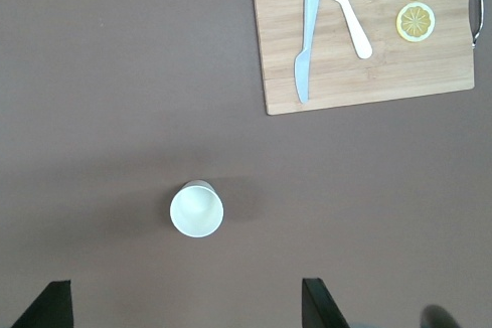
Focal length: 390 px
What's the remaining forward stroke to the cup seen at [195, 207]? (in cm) Approx. 40.6 cm.
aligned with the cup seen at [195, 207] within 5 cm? Nope.
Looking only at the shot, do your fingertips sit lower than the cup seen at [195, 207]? Yep.
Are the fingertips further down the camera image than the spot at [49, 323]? Nope.
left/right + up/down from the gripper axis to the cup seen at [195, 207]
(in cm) Left by 1.1 cm / down by 8.3 cm.
